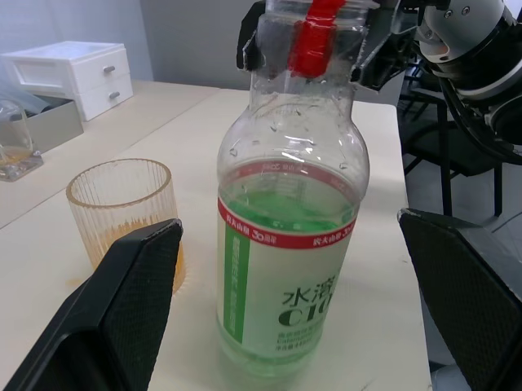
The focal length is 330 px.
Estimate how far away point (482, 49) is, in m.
0.230
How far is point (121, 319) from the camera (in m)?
0.061
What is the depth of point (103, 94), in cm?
60.1
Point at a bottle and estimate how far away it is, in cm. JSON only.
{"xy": [294, 164], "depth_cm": 12.8}
